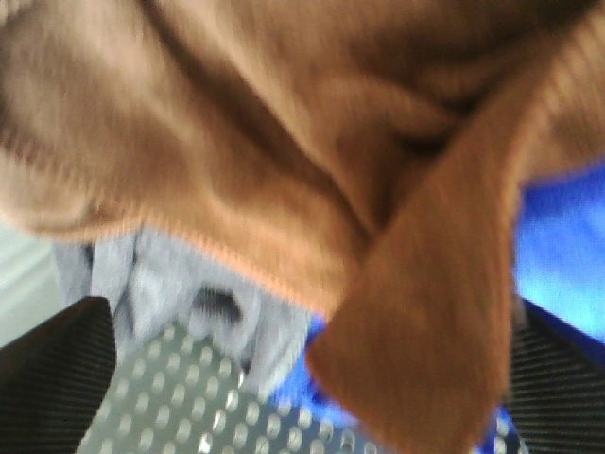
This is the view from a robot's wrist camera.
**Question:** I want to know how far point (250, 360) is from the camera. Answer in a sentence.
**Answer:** The estimated depth of point (250, 360) from the camera is 204mm.

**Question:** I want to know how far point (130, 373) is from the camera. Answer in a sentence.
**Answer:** The estimated depth of point (130, 373) from the camera is 211mm.

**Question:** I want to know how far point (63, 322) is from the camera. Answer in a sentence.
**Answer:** The estimated depth of point (63, 322) from the camera is 99mm.

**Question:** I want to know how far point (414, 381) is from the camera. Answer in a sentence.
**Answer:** The estimated depth of point (414, 381) from the camera is 105mm.

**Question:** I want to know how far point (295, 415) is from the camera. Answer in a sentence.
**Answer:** The estimated depth of point (295, 415) from the camera is 212mm.

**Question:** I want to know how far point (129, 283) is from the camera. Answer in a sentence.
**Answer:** The estimated depth of point (129, 283) from the camera is 215mm.

